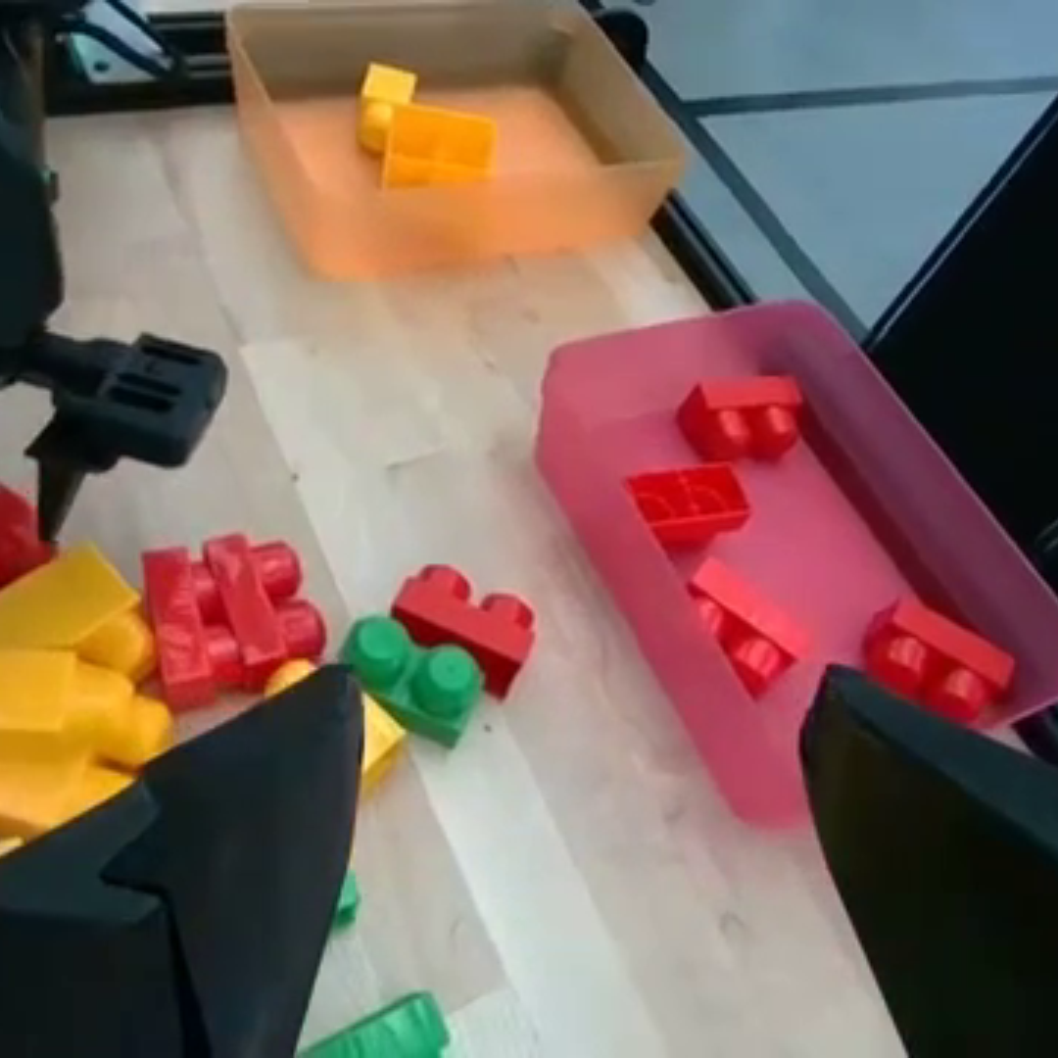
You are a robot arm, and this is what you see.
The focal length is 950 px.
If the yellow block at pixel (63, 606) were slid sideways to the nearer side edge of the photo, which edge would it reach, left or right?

left

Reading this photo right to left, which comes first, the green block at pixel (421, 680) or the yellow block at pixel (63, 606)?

the green block

